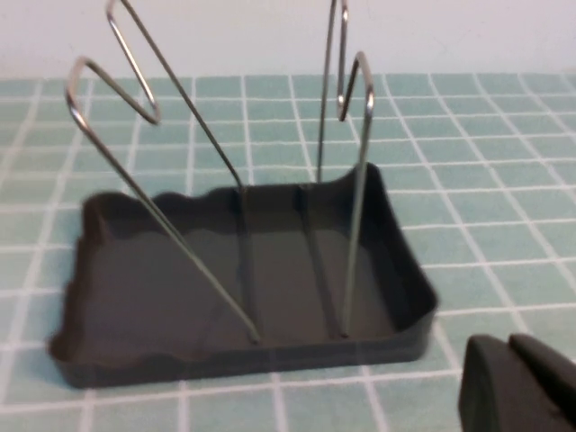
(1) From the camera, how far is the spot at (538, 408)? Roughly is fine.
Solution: 9cm
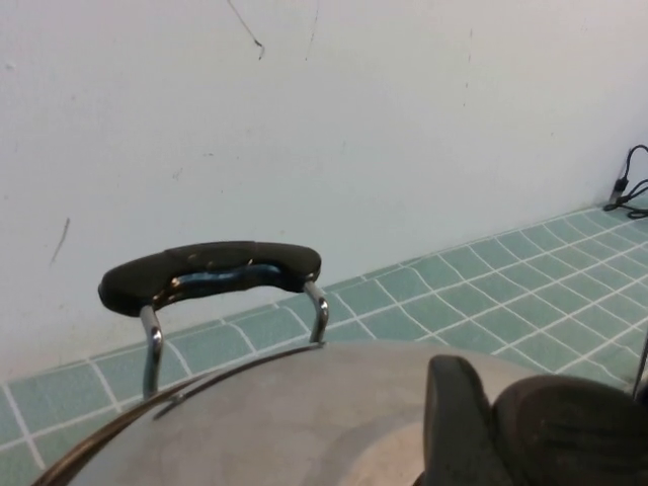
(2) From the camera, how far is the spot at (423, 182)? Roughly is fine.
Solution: 51cm
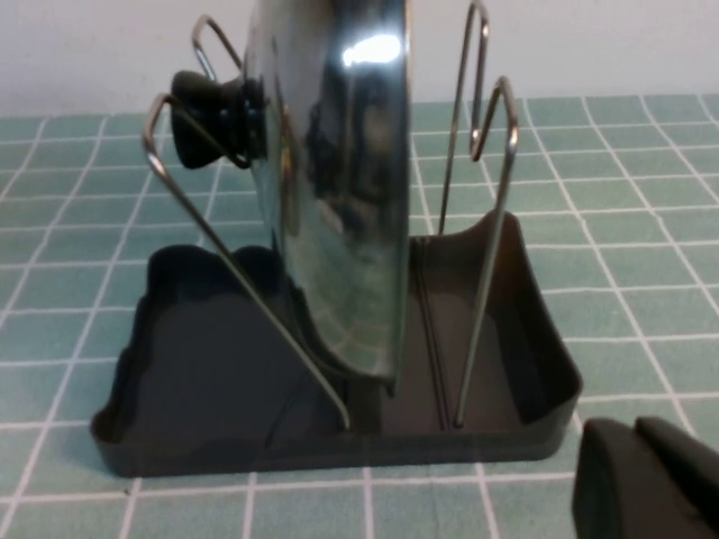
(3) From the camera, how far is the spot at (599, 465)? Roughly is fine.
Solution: 10cm
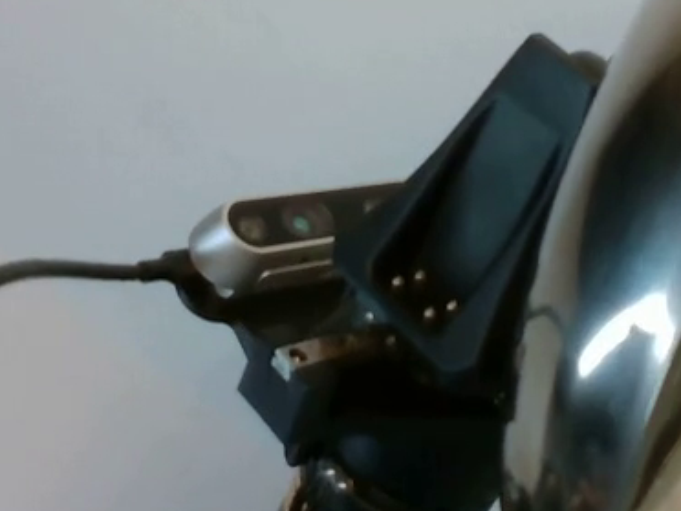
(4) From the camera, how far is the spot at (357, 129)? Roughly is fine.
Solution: 71cm
